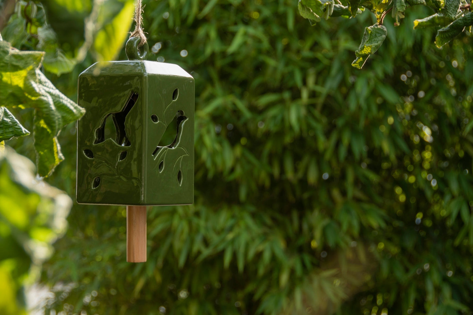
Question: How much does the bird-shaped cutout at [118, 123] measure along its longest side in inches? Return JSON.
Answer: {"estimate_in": 3.3}

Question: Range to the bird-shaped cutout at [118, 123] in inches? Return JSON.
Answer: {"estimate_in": 35.5}

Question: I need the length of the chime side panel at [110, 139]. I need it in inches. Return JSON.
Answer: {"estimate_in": 5.8}

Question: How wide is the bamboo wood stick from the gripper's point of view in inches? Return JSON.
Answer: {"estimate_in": 0.9}

